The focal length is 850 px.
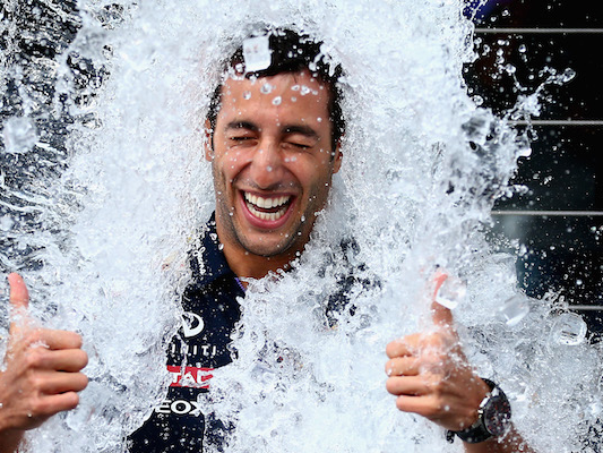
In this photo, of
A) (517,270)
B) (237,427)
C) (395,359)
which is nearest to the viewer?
(395,359)

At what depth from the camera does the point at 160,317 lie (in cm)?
212

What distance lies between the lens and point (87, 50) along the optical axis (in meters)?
2.30

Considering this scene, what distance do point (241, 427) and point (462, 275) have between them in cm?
66

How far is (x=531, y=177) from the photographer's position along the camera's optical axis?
106 inches

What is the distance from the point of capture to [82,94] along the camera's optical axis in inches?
93.3

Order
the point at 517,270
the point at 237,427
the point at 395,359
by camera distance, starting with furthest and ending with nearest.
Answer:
the point at 517,270 → the point at 237,427 → the point at 395,359

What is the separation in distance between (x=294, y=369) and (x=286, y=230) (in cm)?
36

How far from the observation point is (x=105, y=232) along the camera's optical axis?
2205mm

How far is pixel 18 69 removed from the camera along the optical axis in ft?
7.70

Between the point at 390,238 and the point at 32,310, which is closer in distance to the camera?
the point at 32,310

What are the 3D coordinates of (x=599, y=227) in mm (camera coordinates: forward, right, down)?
(2664, 922, 2)

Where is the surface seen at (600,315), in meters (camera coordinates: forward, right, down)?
(2.62, 0.91, 0.27)

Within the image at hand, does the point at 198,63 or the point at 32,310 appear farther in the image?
the point at 198,63

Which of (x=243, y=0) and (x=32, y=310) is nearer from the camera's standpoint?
(x=32, y=310)

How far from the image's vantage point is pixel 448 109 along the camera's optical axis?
203cm

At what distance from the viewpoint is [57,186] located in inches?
93.5

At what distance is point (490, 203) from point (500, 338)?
414 millimetres

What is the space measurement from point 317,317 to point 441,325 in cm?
54

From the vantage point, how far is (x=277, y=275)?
230 cm

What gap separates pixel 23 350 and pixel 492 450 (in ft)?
3.23

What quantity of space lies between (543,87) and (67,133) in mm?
1432

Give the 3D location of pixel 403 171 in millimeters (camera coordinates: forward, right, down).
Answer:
(2289, 273, -147)
